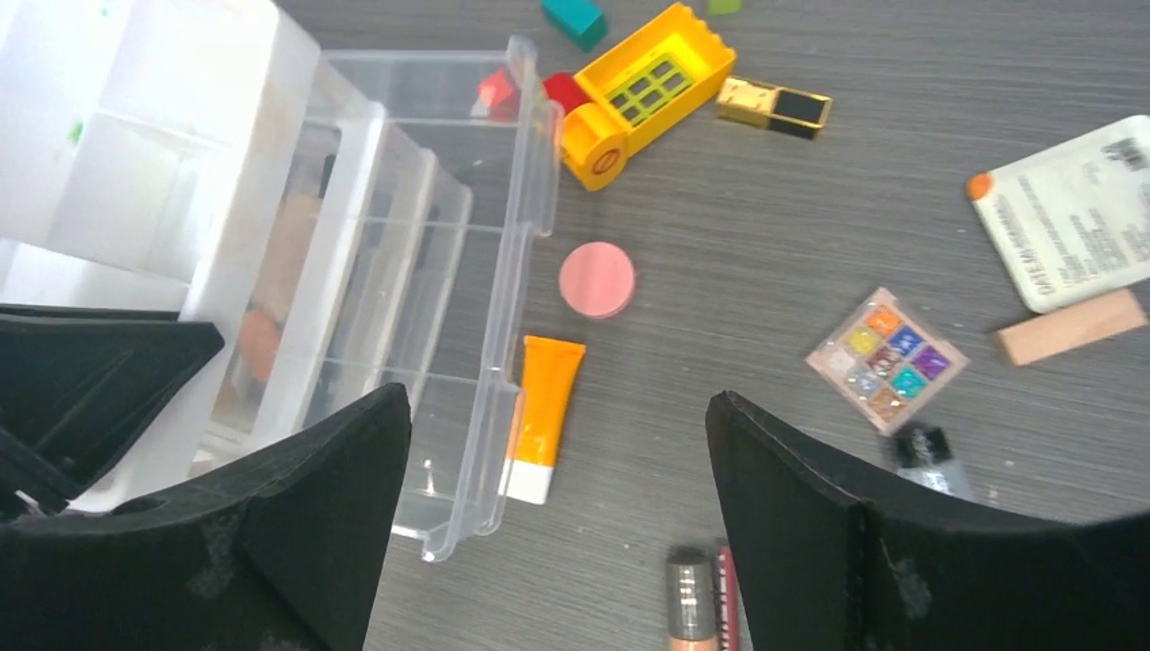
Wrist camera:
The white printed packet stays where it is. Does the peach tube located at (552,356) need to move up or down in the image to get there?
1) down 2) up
2
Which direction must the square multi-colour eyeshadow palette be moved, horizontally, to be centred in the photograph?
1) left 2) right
1
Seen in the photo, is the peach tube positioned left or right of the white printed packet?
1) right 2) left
2
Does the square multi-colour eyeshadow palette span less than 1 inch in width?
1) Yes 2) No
2
